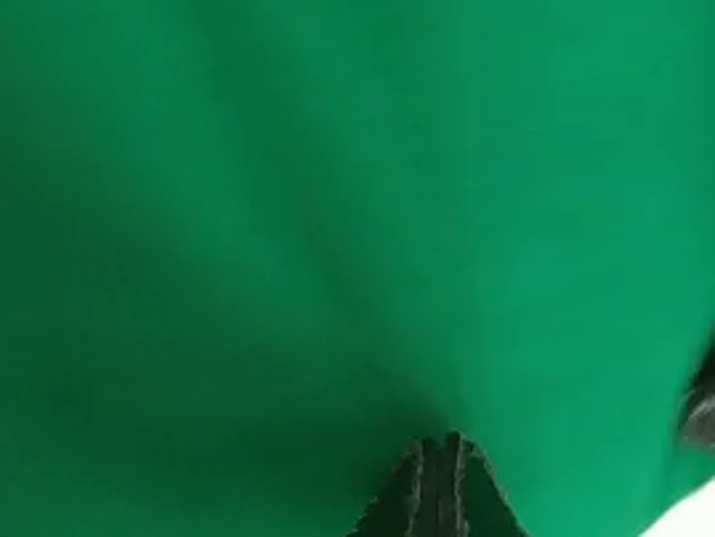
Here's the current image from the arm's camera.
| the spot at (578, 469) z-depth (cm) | 21 |
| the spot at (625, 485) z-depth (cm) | 21 |
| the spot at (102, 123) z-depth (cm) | 15 |
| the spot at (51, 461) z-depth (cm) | 17 |
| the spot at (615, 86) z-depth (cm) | 19 |
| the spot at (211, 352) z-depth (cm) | 17 |
